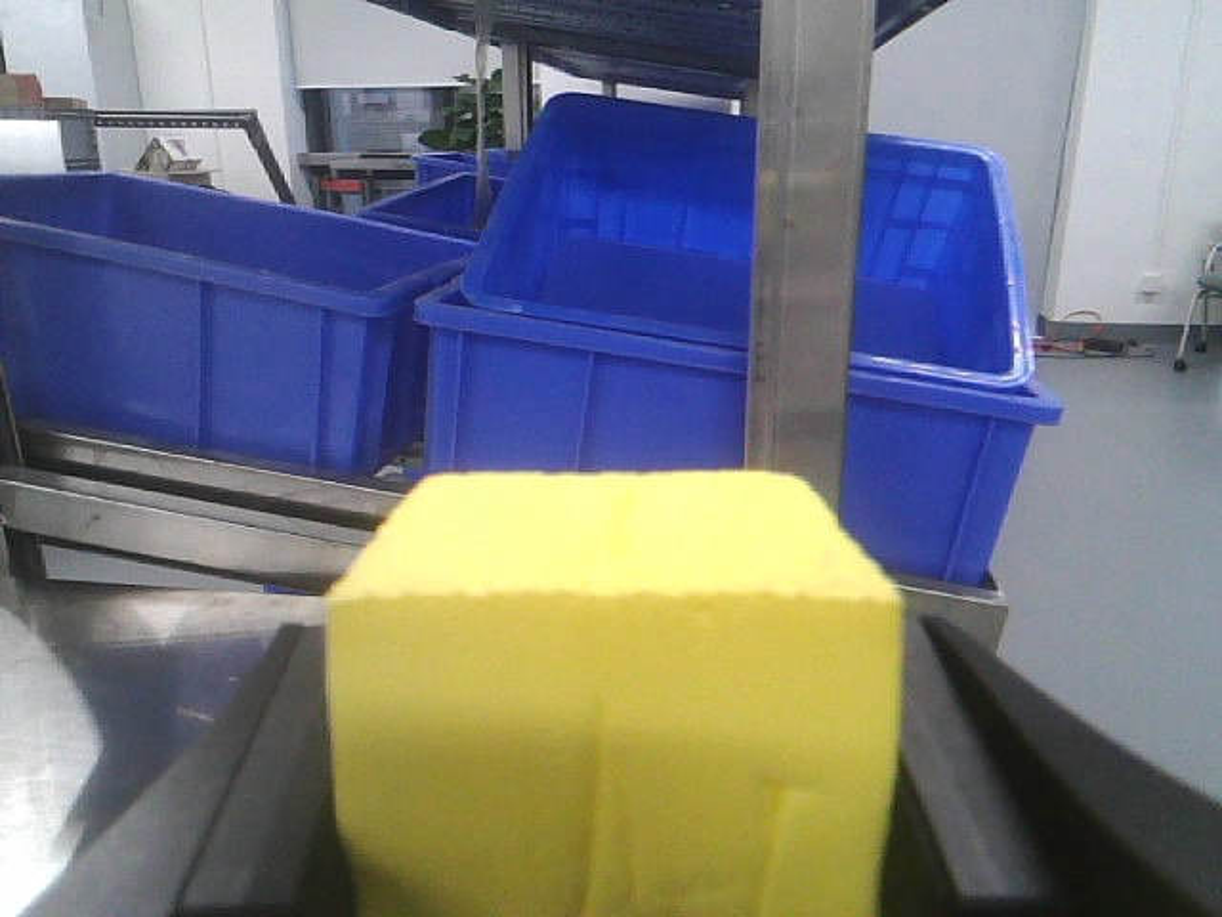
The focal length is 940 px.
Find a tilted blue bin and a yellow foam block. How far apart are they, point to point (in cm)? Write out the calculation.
Tilted blue bin: pixel (629, 211), depth ≈ 93.0 cm
Yellow foam block: pixel (613, 705), depth ≈ 7.8 cm
Offset in the image plane ≈ 24.0 cm
Depth offset = 93.0 − 7.8 = 85.2 cm
Distance = √(offset in the image plane² + depth offset²) = √(24.0² + 85.2²) = 88.5 cm
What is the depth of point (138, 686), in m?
0.56
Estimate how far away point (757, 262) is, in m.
0.56
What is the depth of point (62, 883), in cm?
6.9
